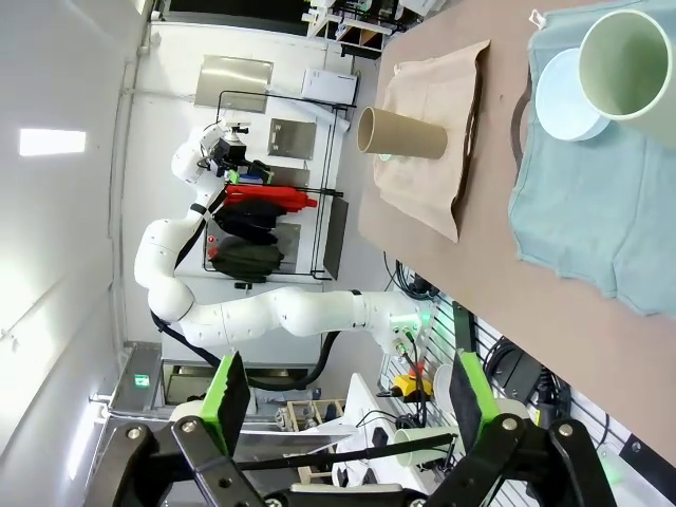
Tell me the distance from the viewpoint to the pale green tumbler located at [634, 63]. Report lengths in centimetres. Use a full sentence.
The photo places the pale green tumbler located at [634, 63] at a depth of 22.1 centimeters.

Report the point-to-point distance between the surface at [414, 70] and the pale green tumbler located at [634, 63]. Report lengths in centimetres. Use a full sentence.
The Euclidean distance from the surface at [414, 70] to the pale green tumbler located at [634, 63] measures 65.7 centimeters.

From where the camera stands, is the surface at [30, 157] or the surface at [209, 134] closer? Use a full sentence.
From the camera's viewpoint, the closer of the surface at [30, 157] and the surface at [209, 134] is the surface at [209, 134].

